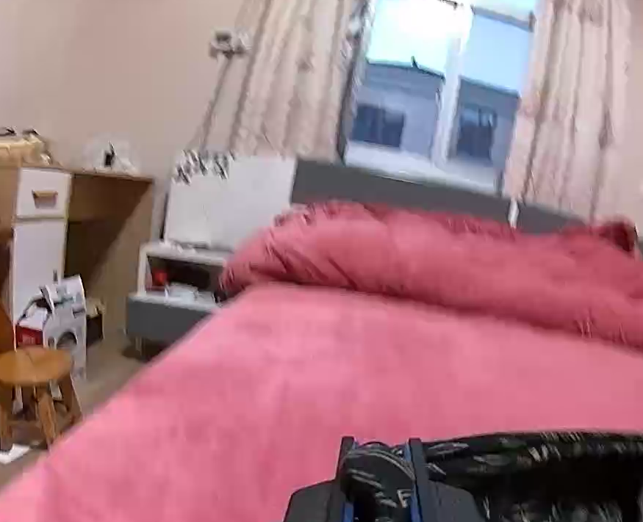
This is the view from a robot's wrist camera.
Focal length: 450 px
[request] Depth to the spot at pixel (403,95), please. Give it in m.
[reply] Approx. 1.91 m
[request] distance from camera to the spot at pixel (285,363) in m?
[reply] Approx. 0.54 m
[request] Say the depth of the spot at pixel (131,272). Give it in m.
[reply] Approx. 1.93 m
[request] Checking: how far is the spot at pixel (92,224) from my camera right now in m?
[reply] Approx. 1.92 m
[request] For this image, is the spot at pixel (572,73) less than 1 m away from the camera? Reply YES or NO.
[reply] NO
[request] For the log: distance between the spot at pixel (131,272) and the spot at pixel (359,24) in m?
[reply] Approx. 1.47 m
